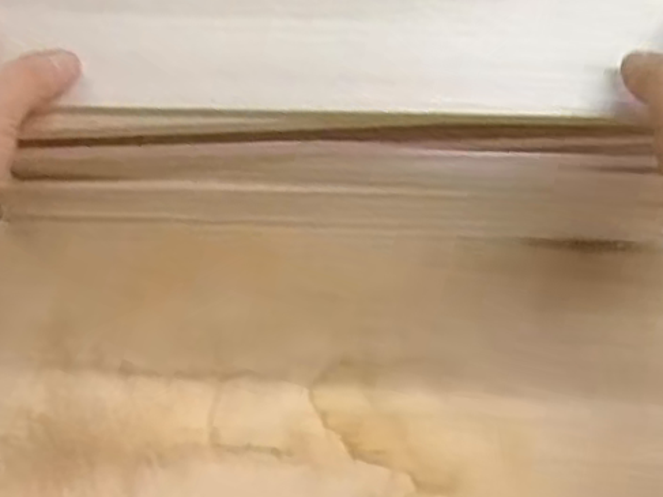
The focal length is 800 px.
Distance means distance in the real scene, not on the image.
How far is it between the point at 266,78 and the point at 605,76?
0.545 feet

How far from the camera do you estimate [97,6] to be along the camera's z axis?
0.402m

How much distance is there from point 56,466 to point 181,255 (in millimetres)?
127

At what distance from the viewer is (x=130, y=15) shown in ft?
1.329

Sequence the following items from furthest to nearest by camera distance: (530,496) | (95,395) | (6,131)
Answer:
(95,395), (530,496), (6,131)

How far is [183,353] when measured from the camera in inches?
16.69

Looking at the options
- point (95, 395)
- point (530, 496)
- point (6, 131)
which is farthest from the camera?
point (95, 395)

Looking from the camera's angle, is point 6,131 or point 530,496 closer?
point 6,131

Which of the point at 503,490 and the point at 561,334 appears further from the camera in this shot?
the point at 561,334

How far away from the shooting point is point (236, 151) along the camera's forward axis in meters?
0.447

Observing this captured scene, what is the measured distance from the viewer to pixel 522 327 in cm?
42.7

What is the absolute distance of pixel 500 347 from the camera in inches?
16.53

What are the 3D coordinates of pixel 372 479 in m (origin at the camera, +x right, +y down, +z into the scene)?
(0.020, 0.111, 0.385)

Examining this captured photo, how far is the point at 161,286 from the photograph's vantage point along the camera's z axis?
44.2cm

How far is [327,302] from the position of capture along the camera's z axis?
0.429 m

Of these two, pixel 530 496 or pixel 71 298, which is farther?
pixel 71 298

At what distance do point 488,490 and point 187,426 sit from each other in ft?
0.491

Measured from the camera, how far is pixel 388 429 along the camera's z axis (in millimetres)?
397

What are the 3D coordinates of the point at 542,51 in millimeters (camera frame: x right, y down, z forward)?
(105, -98, 396)

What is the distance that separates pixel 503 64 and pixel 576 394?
17.0 centimetres

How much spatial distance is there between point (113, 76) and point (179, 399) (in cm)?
16.7

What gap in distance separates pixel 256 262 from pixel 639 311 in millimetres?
210

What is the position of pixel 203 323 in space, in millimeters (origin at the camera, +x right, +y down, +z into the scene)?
(-69, 40, 431)
